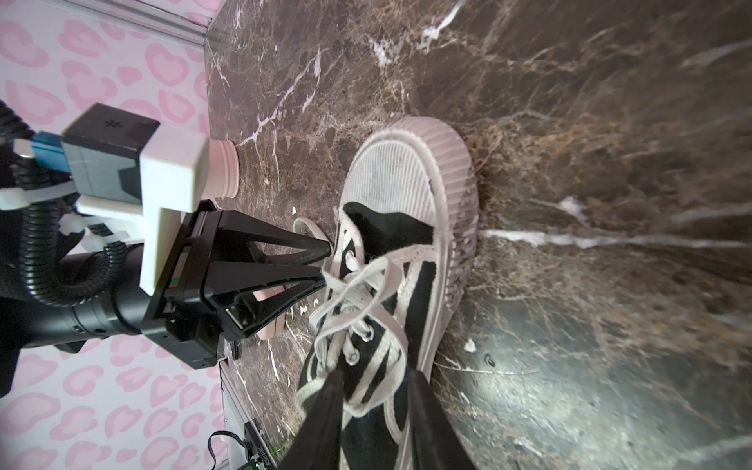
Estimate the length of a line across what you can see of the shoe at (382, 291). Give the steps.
True span ≈ 8.1 cm
Endpoints: (324, 276), (453, 310)
Apparent span = √((453 − 324)² + (310 − 276)²) = 133 px
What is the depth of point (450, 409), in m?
0.173
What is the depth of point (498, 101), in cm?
13.3
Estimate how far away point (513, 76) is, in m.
0.127
